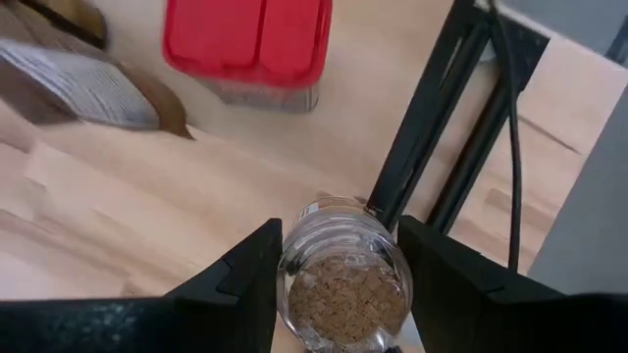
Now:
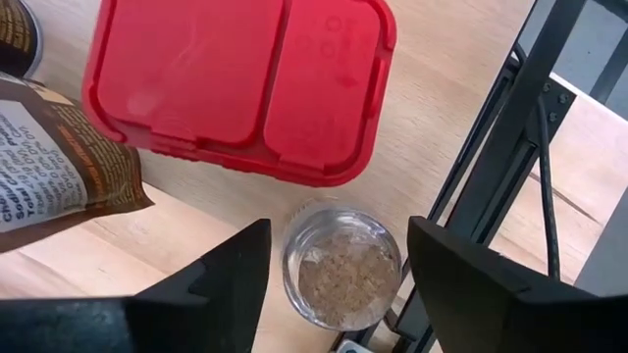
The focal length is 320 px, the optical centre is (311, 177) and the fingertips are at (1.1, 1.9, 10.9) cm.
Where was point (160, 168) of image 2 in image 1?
[203, 116]
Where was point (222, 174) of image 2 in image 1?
[243, 116]
